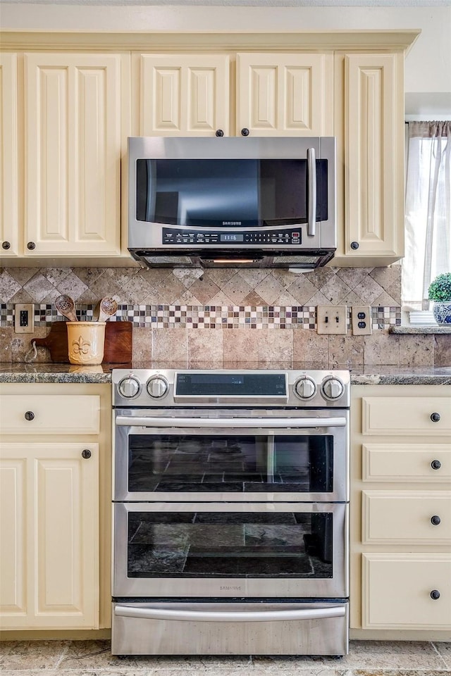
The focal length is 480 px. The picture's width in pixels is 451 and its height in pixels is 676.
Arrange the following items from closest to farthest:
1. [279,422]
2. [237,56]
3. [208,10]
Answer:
1. [279,422]
2. [237,56]
3. [208,10]

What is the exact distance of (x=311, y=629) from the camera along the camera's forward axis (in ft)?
5.32

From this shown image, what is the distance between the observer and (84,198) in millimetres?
1932

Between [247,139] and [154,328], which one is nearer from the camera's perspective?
[247,139]

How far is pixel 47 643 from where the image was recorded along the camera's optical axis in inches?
68.3

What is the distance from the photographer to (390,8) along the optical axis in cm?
224

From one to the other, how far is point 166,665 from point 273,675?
1.19 feet

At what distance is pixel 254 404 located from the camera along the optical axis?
63.6 inches

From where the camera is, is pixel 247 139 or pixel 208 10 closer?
pixel 247 139

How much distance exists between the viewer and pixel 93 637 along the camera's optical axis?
5.66 feet

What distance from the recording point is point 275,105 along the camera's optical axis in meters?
1.91

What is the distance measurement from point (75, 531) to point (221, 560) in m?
0.52

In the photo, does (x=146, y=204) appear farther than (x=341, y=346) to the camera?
No

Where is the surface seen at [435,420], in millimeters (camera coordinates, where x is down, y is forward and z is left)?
(281, 1630, -717)

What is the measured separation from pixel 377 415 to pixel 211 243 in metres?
0.88

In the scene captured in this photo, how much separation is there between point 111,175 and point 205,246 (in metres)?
0.49

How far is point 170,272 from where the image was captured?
2.24m

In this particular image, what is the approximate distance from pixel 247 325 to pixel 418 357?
2.64ft

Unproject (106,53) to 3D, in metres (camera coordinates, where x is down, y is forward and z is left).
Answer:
(-1.14, 1.92, 0.48)

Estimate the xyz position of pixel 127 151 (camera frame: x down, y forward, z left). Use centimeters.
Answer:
(-72, 183, 38)

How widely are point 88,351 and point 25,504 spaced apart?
65cm

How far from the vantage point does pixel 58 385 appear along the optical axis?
1.66 m

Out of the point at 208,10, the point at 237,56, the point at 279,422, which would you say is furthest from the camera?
the point at 208,10
